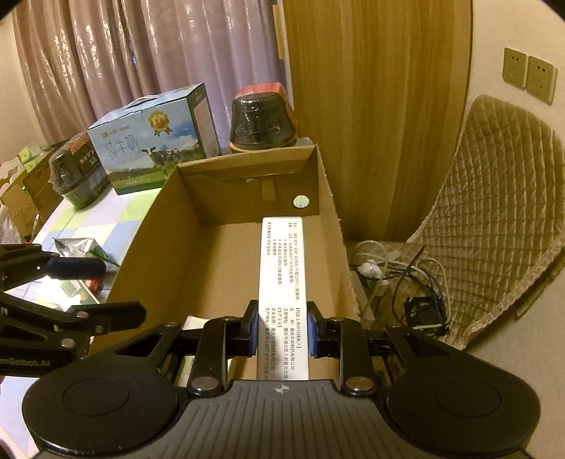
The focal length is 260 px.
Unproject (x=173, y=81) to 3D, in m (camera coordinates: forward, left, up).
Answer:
(1.206, 0.613, 0.933)

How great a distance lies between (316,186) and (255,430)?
385mm

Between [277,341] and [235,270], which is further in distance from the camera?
[235,270]

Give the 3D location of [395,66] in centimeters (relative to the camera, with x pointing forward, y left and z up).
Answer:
(50.9, -28.8, 45.1)

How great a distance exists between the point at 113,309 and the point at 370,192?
799 mm

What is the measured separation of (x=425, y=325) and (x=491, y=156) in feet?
1.459

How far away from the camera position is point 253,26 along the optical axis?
0.992 m

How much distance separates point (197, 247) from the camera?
1.386 feet

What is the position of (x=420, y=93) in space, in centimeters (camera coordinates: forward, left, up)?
(55.5, -37.3, 41.0)

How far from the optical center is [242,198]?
413 mm

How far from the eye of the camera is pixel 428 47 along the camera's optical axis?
455 millimetres

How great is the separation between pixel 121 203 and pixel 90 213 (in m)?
0.105

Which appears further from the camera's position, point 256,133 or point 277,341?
point 256,133

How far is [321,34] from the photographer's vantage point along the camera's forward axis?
1.532 feet

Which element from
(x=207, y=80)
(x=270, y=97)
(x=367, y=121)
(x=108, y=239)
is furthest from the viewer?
(x=207, y=80)

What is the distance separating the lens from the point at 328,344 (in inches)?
3.80

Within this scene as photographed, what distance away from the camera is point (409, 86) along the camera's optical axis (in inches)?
21.50

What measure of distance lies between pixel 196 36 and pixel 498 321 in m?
1.759

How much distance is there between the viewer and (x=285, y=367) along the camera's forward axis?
11.6 cm

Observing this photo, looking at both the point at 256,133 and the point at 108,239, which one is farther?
the point at 108,239

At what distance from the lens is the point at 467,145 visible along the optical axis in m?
0.521

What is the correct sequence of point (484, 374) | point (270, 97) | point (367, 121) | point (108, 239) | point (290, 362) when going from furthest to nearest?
1. point (367, 121)
2. point (108, 239)
3. point (270, 97)
4. point (290, 362)
5. point (484, 374)

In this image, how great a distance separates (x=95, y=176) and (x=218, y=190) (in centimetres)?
46.2
